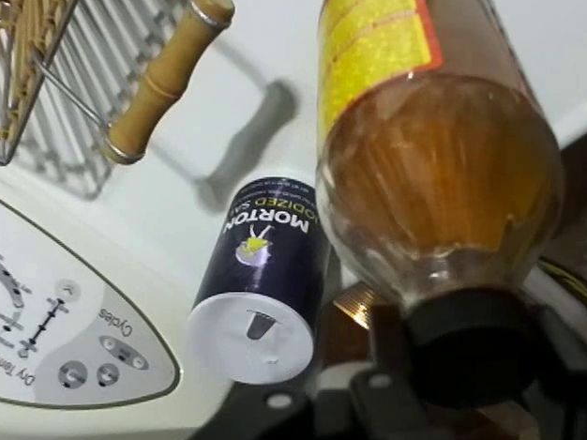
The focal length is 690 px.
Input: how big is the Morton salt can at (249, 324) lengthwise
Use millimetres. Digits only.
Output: 151
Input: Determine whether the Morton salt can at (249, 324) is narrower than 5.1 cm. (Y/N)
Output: N.
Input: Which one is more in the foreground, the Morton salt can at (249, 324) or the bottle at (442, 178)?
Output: bottle
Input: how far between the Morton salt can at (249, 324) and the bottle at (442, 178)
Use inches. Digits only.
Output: 11.3
